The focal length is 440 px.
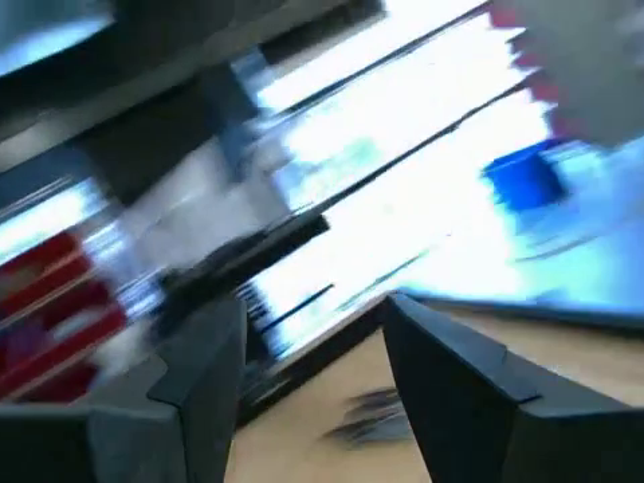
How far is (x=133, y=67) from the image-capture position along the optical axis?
168.4 cm

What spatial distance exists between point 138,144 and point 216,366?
1749mm

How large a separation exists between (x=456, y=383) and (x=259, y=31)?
6.879 feet

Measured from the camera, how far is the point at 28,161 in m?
1.481

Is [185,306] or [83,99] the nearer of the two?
[185,306]

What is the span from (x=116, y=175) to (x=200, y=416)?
1.710 meters

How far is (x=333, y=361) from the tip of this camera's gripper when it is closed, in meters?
0.692

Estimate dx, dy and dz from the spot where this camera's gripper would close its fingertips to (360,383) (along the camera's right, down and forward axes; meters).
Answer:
(0.055, 0.189, 0.536)

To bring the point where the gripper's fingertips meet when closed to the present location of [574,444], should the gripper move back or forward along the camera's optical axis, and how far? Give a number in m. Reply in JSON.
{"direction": "back", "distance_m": 0.058}

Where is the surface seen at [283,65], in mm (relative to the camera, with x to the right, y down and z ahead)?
(-183, -824, 2026)

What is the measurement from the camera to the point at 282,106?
6.502ft

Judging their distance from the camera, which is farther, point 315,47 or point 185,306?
point 315,47

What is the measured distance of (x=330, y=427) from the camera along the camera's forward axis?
22.47 inches

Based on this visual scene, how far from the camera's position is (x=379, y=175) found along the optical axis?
81.11 inches

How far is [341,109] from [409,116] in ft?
1.160

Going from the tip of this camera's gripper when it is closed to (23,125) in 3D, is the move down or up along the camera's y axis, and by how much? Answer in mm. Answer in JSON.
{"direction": "up", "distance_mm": 450}

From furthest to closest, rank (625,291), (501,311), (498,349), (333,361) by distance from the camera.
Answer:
(333,361), (501,311), (625,291), (498,349)

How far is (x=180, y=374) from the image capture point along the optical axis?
0.062 metres

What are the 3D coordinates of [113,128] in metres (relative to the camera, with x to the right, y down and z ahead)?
(-0.806, -0.438, 1.607)

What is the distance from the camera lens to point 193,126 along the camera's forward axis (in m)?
1.722

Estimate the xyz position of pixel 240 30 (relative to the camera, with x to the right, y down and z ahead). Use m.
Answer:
(-0.359, -0.928, 1.883)

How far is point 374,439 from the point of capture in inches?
19.71

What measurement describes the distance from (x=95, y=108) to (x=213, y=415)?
6.040 ft

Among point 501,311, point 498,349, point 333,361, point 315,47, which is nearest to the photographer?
point 498,349

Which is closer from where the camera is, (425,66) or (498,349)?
(498,349)

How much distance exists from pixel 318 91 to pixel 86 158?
1082 mm

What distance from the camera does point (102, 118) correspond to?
160.4cm
